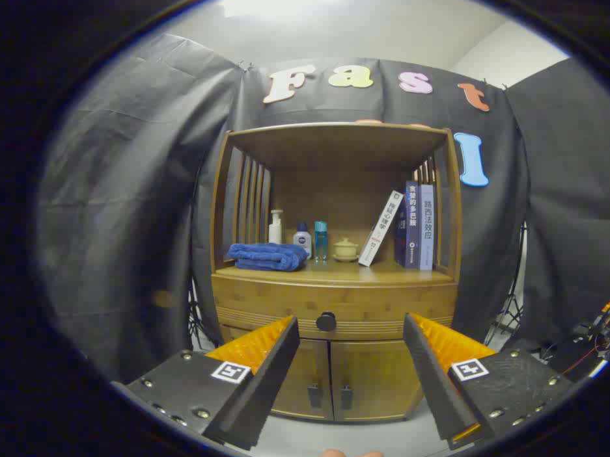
Depth estimate for the spot at pixel <448, 171>, please. Use metres. Use a full sentence.
=> The spot at pixel <448, 171> lies at roughly 0.389 metres from the camera.
What depth does the camera see the round knob at <325, 322> at, in metres? Use a full sentence.
=> The camera is separated from the round knob at <325, 322> by 0.357 metres.
Do you think the spot at pixel <463, 192> or the cabinet at <336, 378> is closer to the camera? Use a full sentence.
=> From the camera's viewpoint, the closer of the spot at pixel <463, 192> and the cabinet at <336, 378> is the cabinet at <336, 378>.
what depth is the spot at pixel <287, 203> at
Use metres. Use a full sentence.
=> The distance between the lens and the spot at pixel <287, 203> is 0.823 metres.
Depth estimate for the spot at pixel <230, 355>, please. Use metres. Use a full sentence.
=> The depth of the spot at pixel <230, 355> is 0.086 metres.
